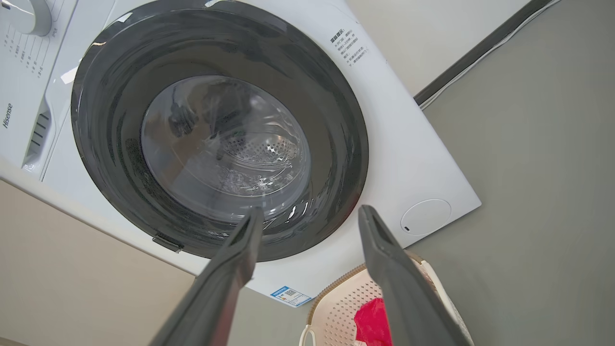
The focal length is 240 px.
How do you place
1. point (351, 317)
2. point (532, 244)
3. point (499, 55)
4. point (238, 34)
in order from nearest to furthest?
1. point (238, 34)
2. point (532, 244)
3. point (351, 317)
4. point (499, 55)

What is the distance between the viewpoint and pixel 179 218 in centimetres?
52.6

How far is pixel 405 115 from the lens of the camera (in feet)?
1.31

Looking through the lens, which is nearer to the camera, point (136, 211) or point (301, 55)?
point (301, 55)

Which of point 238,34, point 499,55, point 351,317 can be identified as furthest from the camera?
point 499,55

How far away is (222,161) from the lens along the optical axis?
496 millimetres

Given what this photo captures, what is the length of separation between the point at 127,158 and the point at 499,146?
34.30 inches

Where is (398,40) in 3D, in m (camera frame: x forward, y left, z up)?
(0.987, -0.383, 0.647)

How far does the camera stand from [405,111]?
1.299 feet

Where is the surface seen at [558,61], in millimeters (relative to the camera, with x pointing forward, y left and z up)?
(646, -732, 384)

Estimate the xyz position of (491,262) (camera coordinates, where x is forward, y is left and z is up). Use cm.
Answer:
(47.8, -37.9, -14.3)

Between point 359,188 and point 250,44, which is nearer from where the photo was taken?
point 250,44

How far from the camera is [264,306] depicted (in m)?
0.98

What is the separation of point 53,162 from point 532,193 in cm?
101.1

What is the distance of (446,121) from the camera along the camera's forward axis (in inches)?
33.93

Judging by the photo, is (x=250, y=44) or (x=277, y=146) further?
(x=277, y=146)

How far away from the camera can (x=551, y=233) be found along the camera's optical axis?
428mm

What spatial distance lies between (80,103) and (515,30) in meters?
1.40

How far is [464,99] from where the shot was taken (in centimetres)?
86.0

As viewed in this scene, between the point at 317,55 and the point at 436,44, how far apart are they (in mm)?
991

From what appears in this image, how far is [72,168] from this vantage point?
1.539ft

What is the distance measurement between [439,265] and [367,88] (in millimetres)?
437

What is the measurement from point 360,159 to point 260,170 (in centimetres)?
21.3
